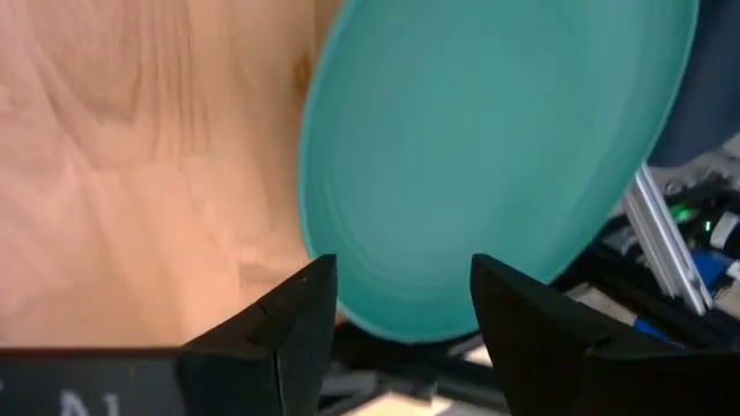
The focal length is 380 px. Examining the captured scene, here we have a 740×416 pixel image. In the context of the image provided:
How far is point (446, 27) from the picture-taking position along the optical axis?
0.15m

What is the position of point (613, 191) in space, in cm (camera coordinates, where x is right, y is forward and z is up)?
(15.4, 23.8, 1.3)

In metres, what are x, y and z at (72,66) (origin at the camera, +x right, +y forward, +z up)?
(-0.091, 0.112, 0.044)

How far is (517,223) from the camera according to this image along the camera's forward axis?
0.738ft

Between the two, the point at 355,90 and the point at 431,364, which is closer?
the point at 355,90

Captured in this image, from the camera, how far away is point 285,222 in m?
0.17

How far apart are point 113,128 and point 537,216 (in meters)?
0.22

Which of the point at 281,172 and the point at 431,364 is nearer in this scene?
the point at 281,172

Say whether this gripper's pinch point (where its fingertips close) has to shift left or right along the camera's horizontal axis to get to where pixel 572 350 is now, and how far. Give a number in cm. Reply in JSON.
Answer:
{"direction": "right", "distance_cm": 2.3}

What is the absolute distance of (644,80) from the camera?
21.9 centimetres

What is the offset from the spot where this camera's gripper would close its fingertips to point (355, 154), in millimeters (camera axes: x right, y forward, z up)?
(-17, 45, 43)

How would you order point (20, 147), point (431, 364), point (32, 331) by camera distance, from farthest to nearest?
point (431, 364), point (32, 331), point (20, 147)

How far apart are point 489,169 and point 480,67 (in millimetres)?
55

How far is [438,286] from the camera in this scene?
0.20 meters

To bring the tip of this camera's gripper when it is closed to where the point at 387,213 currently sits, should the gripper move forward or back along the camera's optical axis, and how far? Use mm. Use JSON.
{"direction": "forward", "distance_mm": 68}

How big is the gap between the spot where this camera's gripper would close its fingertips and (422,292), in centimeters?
9.0

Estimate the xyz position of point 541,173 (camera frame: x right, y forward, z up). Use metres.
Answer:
(0.101, 0.224, 0.022)

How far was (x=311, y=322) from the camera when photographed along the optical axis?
77 millimetres

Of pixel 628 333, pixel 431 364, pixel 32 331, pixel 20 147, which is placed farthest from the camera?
pixel 431 364

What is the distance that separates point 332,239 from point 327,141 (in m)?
0.04

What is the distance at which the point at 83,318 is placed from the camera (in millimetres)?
145

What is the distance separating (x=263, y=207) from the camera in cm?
16.2

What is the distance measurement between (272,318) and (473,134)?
0.15 m

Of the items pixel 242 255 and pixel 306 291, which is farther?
pixel 242 255

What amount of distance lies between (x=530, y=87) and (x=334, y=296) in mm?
159

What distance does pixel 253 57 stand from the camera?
13.5 cm

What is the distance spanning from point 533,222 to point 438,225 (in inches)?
2.82
